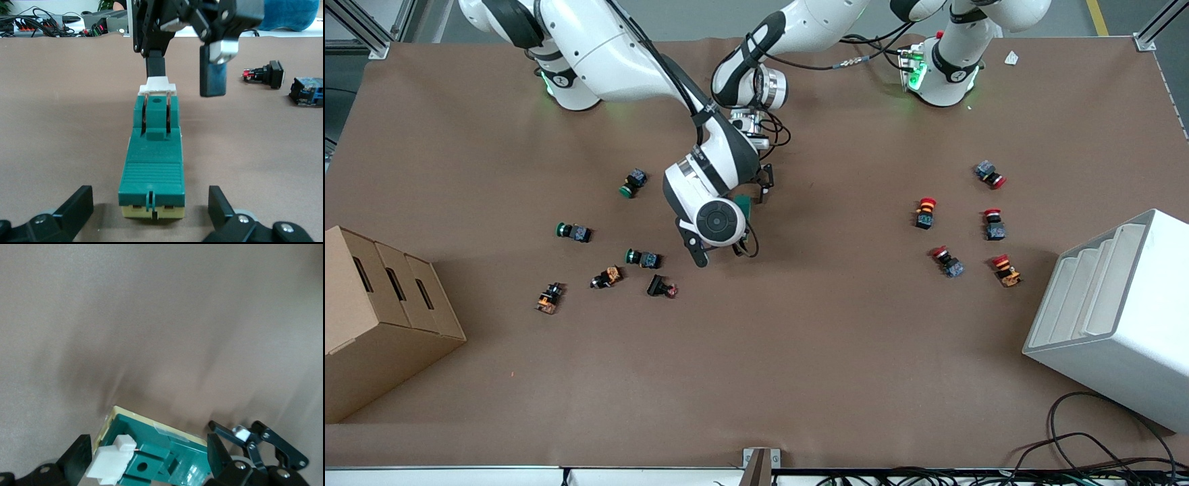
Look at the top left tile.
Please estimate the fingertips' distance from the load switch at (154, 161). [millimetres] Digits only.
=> 40
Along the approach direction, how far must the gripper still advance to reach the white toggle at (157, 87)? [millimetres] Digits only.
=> 48
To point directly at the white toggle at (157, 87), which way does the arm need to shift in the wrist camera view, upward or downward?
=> up
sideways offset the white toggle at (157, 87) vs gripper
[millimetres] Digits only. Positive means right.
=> 5
